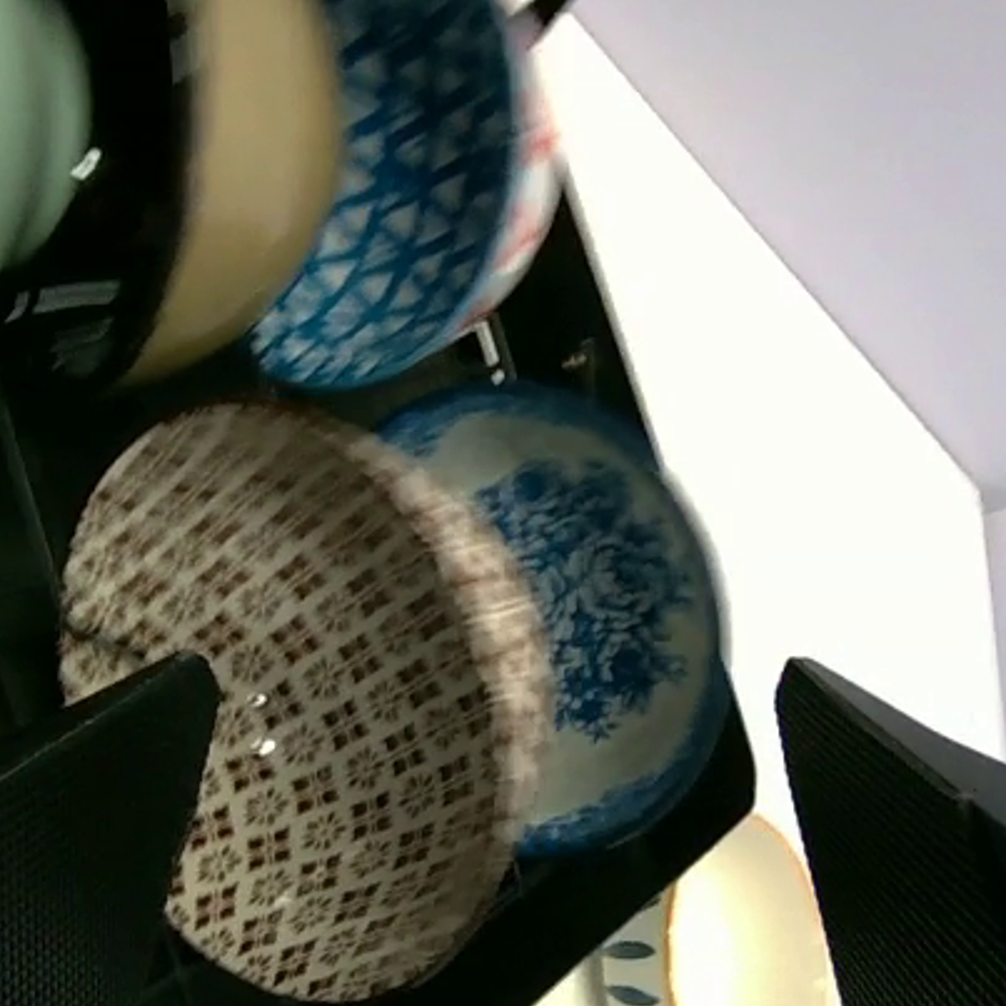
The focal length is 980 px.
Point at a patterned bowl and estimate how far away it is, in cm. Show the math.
Position in the image: (360, 615)
Endpoints: (192, 413), (442, 962)
Size in the image = √((442 − 192)² + (962 − 413)²) = 603 px
Real size ≈ 10.9 cm
Depth = focal length × real size ÷ size in the image = 980 × 10.9 ÷ 603 = 17.7 cm
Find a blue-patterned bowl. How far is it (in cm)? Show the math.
Position in the image: (575, 495)
Endpoints: (507, 385), (651, 819)
Size in the image = √((651 − 507)² + (819 − 385)²) = 457 px
Real size ≈ 11.3 cm
Depth = focal length × real size ÷ size in the image = 980 × 11.3 ÷ 457 = 24.2 cm
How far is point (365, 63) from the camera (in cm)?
21.8
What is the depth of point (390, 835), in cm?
17.4
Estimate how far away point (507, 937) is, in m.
0.252
